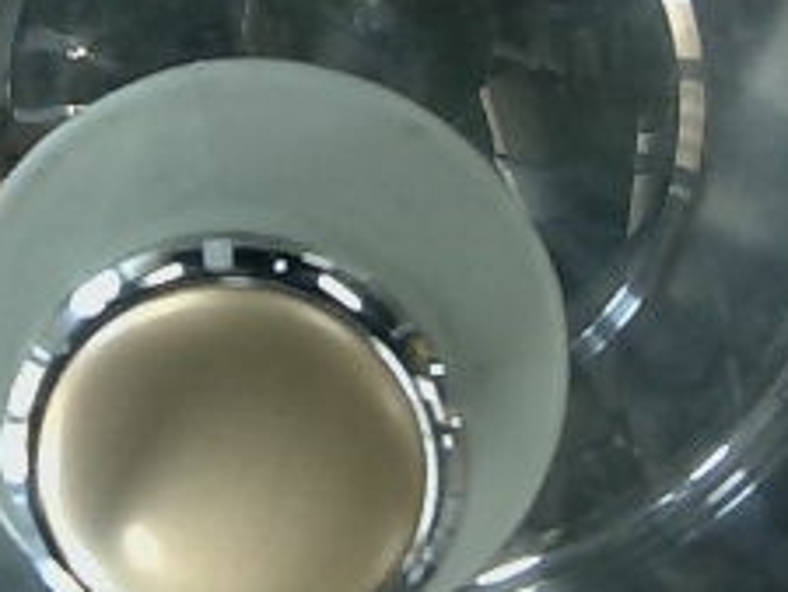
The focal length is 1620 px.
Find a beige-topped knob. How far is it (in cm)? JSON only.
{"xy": [236, 481], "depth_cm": 14.9}
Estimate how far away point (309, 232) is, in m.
0.15
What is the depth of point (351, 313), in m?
0.15
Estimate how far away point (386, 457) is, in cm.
14.7
